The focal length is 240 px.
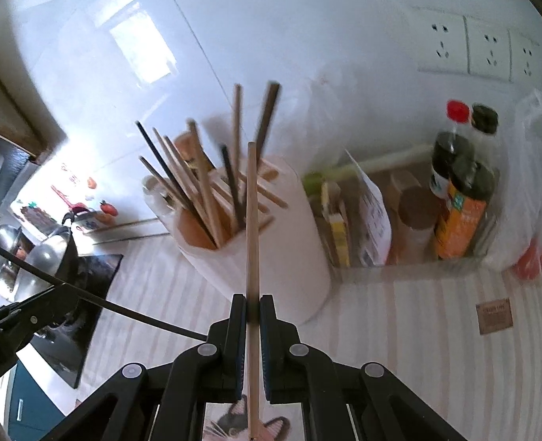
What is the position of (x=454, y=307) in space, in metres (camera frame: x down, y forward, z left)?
(0.134, 0.298, -0.306)

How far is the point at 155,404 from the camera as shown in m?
0.055

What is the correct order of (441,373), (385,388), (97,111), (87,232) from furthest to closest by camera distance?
1. (87,232)
2. (97,111)
3. (441,373)
4. (385,388)

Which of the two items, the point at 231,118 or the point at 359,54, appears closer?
the point at 359,54

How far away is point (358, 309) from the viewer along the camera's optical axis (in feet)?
1.176

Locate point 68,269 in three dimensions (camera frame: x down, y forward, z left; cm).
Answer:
(12.1, 47.5, 53.7)

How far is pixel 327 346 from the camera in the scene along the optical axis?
33.5 cm

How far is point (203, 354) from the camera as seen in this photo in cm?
7.0

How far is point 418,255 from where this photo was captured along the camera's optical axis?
1.061ft

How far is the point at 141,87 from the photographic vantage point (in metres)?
0.317

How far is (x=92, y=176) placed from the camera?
19.20 inches

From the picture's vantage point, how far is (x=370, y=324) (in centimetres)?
33.8

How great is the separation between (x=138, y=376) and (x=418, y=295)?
15.94 inches

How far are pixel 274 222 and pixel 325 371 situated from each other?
0.564 feet

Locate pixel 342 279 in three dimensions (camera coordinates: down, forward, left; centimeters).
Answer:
(9.8, 39.5, -12.4)

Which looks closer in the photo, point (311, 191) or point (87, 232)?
point (311, 191)

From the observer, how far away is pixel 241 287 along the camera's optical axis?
0.253 meters

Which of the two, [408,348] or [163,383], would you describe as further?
[408,348]

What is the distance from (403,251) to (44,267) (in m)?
0.836

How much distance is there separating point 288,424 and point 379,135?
464 mm

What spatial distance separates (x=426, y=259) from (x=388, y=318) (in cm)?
11.2

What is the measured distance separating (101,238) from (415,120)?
0.918m

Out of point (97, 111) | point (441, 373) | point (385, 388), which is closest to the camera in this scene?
point (385, 388)
